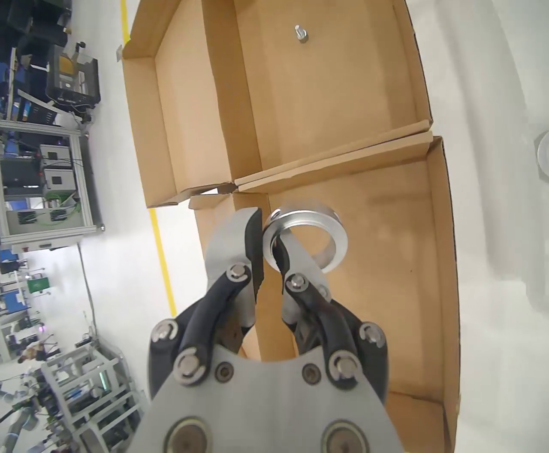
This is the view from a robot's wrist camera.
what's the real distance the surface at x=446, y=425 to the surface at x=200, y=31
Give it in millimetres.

570

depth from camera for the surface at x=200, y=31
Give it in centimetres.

26.4

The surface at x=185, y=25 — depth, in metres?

0.293

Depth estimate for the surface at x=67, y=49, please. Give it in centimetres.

248.3

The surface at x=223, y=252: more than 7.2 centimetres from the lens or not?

yes

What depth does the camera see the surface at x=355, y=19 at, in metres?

0.217

